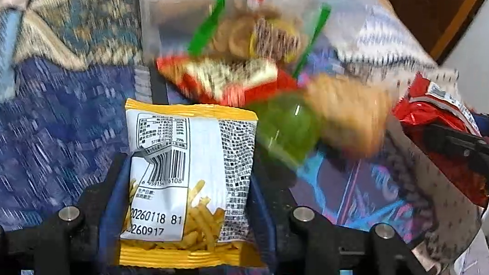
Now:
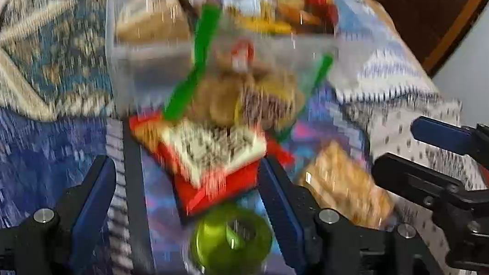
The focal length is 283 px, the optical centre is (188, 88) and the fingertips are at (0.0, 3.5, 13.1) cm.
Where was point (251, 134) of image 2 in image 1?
[264, 62]
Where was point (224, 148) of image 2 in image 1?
[241, 76]
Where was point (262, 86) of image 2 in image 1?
[272, 23]
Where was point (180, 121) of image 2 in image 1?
[202, 59]
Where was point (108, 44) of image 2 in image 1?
out of view
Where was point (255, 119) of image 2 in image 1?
[267, 52]
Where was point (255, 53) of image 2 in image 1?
out of view
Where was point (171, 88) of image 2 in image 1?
[193, 37]
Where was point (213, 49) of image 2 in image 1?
out of view
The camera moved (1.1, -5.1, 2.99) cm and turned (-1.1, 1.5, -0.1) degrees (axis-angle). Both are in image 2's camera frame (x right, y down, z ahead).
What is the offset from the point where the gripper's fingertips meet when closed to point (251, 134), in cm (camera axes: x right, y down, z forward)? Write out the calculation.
Match in image 1: (264, 62)
Lens distortion: small
Without the rotation = (264, 62) rotated by (1.1, -1.5, 0.1) degrees = (256, 57)
Disparity in y = 57 − 134 = -77 px
Pixels from centre = 57 − 88 = -31 px
Depth = (focal length × move down − pixels from centre × move ahead) ÷ disparity = (283 × (-5.1) − (-31) × 2.99) ÷ (-77) = (-1443.3 − (-92.69)) ÷ (-77) = -1350.61 ÷ (-77) = 17.5 cm
Right of the camera = (x − centre x) × depth ÷ focal length = (251 − 188) × 17.5 ÷ 283 = 3.9 cm
Down from the camera = (y − centre y) × depth ÷ focal length = (134 − 88) × 17.5 ÷ 283 = 2.8 cm
From the fingertips = (right, down, depth) − fingertips = (3.9, 2.8, 17.5) − (0.0, 3.5, 13.1) = (3.9, -0.7, 4.4) cm
Between the fingers? no
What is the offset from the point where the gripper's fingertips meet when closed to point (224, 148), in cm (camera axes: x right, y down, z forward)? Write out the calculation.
Match in image 1: (241, 76)
Lens distortion: small
Without the rotation = (241, 76) rotated by (1.1, -1.5, 0.1) degrees = (233, 71)
Disparity in y = 71 − 148 = -77 px
Pixels from centre = 71 − 88 = -17 px
Depth = (focal length × move down − pixels from centre × move ahead) ÷ disparity = (283 × (-5.1) − (-17) × 2.99) ÷ (-77) = (-1443.3 − (-50.83)) ÷ (-77) = -1392.47 ÷ (-77) = 18.1 cm
Right of the camera ≈ 2.4 cm
Down from the camera ≈ 4.0 cm
From the fingertips = (right, down, depth) − fingertips = (2.4, 4.0, 18.1) − (0.0, 3.5, 13.1) = (2.4, 0.5, 5.0) cm
Between the fingers? no
